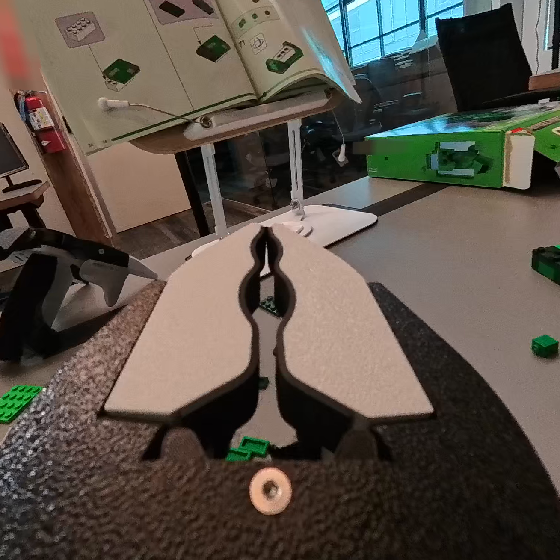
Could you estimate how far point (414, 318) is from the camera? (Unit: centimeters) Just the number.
8.7

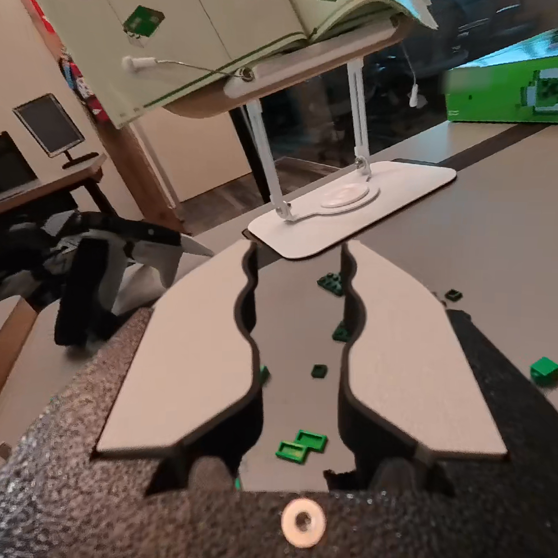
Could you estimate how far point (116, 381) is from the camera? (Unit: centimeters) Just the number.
7.7

